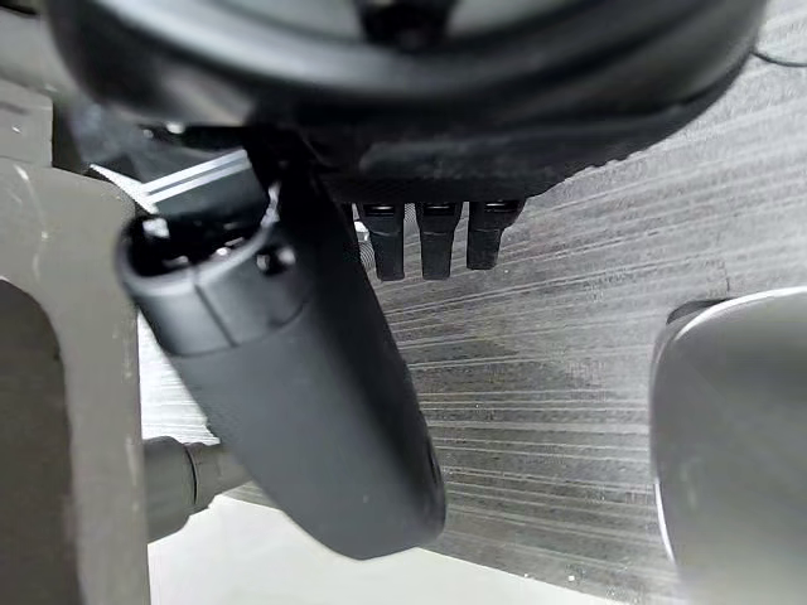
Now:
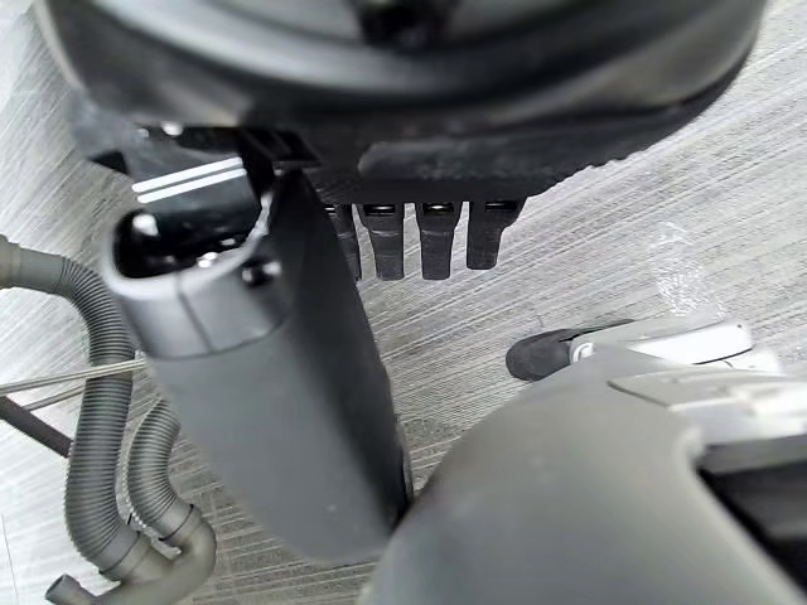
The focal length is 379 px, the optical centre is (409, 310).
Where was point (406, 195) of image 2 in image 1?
on the gripper
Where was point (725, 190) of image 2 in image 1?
out of view
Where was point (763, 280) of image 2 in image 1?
out of view
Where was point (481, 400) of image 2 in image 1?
[620, 357]
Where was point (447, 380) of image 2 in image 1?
[583, 328]
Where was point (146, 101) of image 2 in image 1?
on the gripper
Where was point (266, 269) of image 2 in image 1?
moved
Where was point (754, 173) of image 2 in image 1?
out of view
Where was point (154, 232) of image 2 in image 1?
on the gripper
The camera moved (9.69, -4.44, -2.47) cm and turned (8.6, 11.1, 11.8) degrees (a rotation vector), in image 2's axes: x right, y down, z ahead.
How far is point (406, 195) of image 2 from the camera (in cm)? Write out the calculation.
In image 1: it moves with the camera, so can't triangulate
Depth ~ 10.2 cm
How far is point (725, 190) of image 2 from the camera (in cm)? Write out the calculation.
In image 1: out of view, so can't triangulate
Depth ~ 48.3 cm
